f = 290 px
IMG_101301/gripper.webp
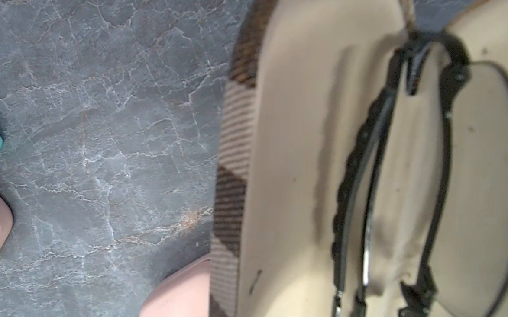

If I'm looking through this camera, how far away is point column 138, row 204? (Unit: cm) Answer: About 19.2 cm
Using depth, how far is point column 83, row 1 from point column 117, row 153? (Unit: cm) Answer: About 9.3 cm
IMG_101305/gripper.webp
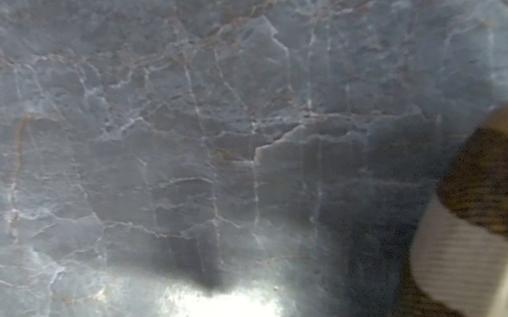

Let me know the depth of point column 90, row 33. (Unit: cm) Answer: About 8.7 cm
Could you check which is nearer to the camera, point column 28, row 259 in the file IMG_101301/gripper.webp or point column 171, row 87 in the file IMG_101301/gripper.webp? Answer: Point column 171, row 87 in the file IMG_101301/gripper.webp
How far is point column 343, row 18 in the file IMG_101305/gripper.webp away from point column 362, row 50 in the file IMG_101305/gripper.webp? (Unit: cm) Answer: About 1.1 cm
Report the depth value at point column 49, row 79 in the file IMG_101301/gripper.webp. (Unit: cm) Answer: About 18.9 cm
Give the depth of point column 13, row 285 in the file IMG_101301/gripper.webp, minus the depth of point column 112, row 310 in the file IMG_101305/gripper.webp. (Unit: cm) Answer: 11.4 cm
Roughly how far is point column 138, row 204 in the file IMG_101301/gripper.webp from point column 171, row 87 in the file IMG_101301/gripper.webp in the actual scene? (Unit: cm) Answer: About 7.8 cm
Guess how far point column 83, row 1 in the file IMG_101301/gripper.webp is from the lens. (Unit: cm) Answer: About 18.0 cm
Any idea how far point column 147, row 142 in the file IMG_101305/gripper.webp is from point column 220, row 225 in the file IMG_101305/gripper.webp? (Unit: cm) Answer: About 3.7 cm
